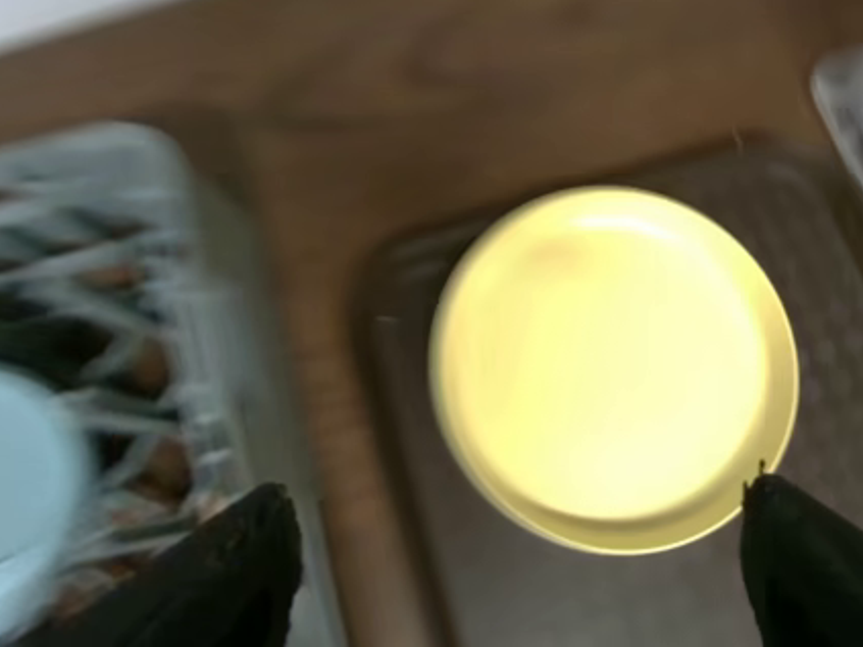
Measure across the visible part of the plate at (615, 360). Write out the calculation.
Real size ≈ 18.7 cm
Opposite edges: (496, 506), (727, 234)
Size in the image = √((727 - 496)² + (506 - 234)²) = 357 px
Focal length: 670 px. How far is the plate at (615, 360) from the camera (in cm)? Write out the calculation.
Depth = focal length × real size / size in the image = 670 × 18.7 / 357 = 35.1 cm
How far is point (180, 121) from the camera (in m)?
0.387
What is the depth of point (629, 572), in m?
0.326
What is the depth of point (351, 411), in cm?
34.3
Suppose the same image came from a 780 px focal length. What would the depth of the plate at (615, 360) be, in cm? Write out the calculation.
Depth = focal length × real size / size in the image = 780 × 18.7 / 357 = 40.9 cm
